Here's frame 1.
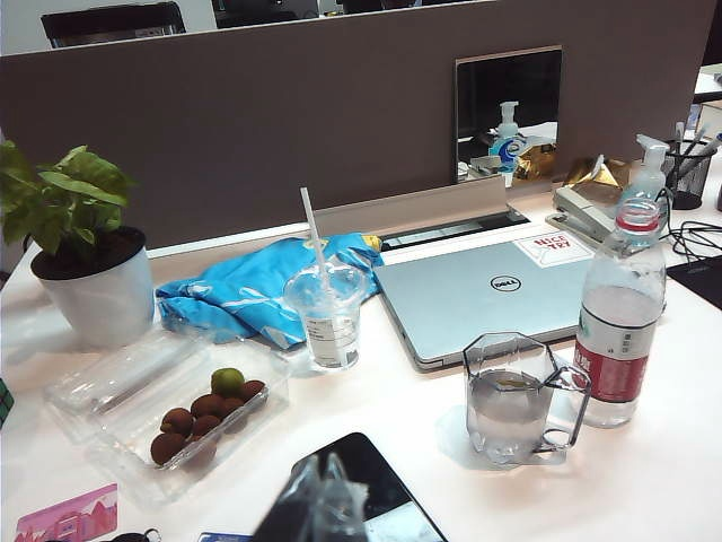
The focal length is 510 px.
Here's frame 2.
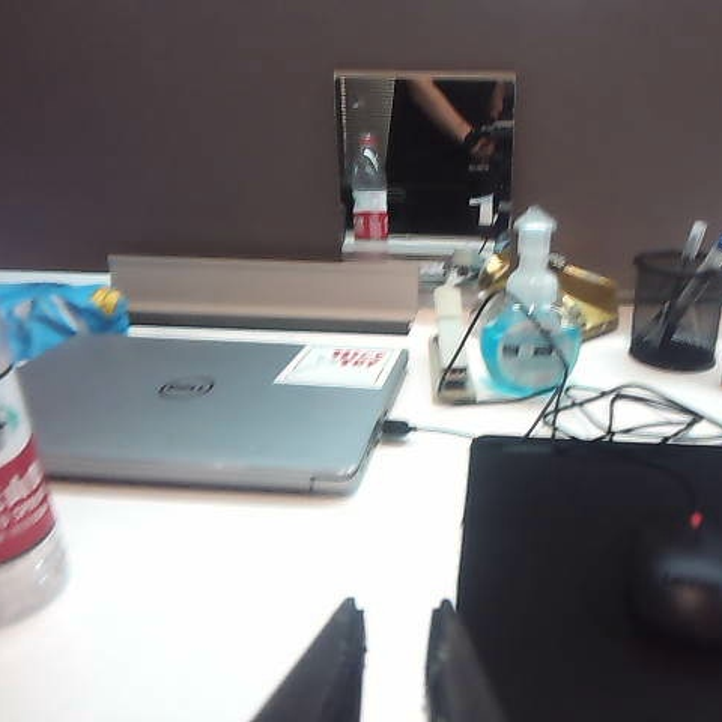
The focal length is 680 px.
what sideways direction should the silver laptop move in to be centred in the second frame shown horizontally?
right
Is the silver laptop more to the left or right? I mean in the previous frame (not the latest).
right
